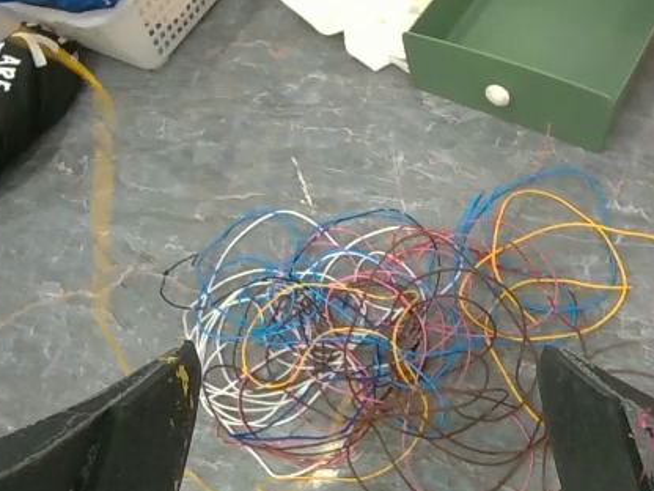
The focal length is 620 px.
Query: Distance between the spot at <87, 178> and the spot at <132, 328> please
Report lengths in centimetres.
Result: 18.1 centimetres.
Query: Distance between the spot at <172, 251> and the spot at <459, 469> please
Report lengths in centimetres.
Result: 31.0 centimetres.
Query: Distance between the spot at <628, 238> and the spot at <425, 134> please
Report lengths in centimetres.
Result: 19.4 centimetres.
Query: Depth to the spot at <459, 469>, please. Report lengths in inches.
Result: 16.1 inches.
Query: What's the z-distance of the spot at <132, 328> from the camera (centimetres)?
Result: 52.9 centimetres.
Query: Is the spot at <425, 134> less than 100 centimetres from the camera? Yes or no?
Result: Yes.
